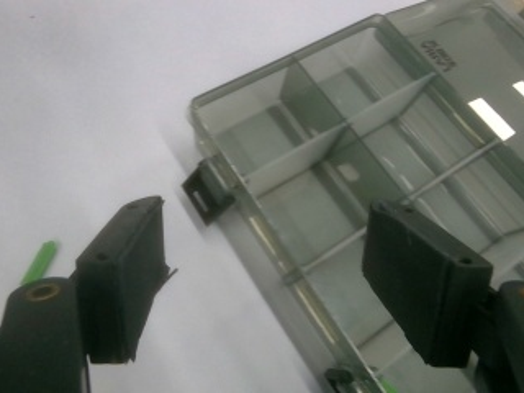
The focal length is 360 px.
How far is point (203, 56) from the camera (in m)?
0.24
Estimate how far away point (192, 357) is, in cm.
17.3
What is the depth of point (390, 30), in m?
0.20
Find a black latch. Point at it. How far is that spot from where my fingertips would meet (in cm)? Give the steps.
Where the fingertips would meet: pixel (260, 217), depth ≈ 11.2 cm
Black latch: pixel (203, 192), depth ≈ 18.4 cm
Forward = object depth − fingertip depth = 18.4 − 11.2 = 7.2 cm
Right of the fingertips ≈ -2.3 cm
Down from the fingertips ≈ -0.9 cm
Total distance = √(forward² + right² + down²) = √(7.2² + (-2.3)² + (-0.9)²) = 7.6 cm
